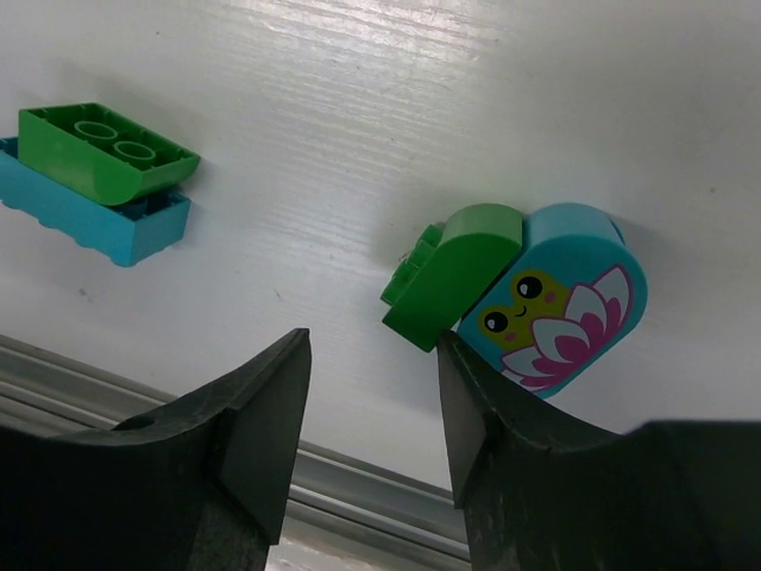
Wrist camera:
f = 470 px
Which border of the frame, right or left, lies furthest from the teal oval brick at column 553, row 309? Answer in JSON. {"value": "left"}
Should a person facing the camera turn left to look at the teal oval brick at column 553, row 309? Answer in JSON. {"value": "yes"}
